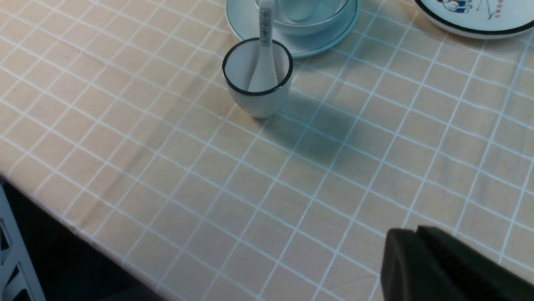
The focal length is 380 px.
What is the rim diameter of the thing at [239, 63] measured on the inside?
0.069 m
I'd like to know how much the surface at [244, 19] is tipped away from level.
15°
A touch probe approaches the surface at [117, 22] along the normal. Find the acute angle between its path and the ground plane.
90°
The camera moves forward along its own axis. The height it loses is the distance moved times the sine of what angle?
64°
